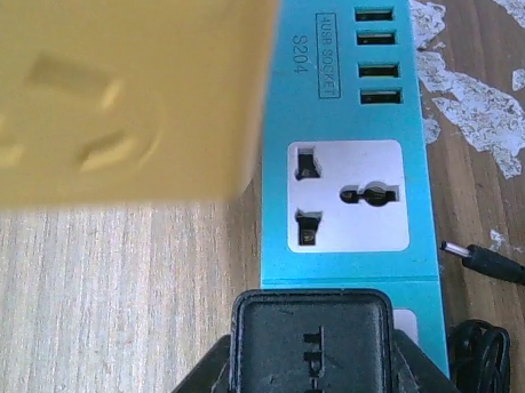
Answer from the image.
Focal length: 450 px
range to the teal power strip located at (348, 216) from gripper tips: 4.0 centimetres
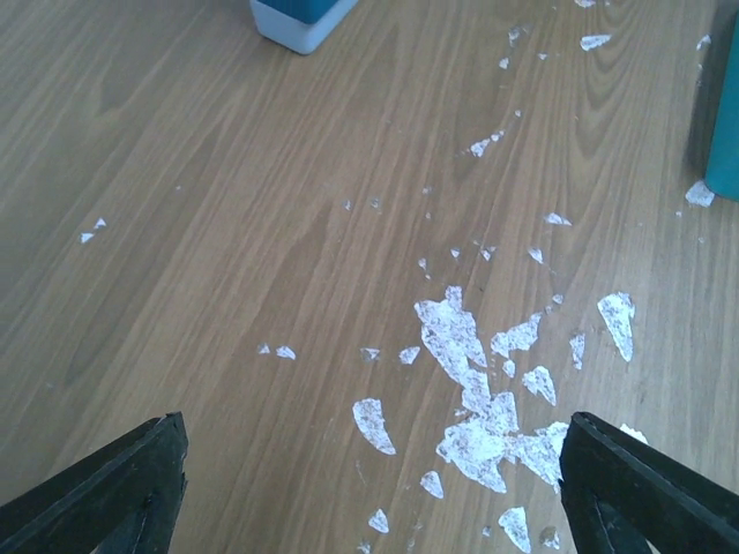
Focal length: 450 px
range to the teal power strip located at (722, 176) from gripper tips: 25.5 centimetres
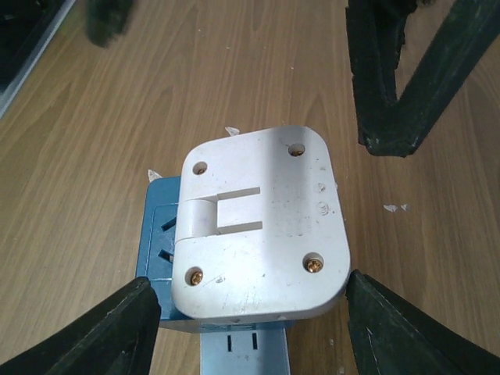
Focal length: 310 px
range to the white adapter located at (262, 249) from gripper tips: 1.6 centimetres
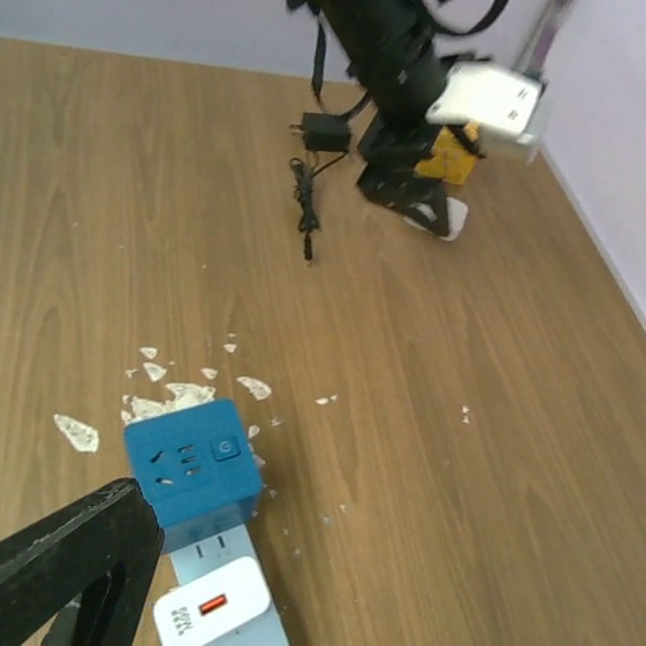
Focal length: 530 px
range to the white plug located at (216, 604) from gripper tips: 20.6 centimetres
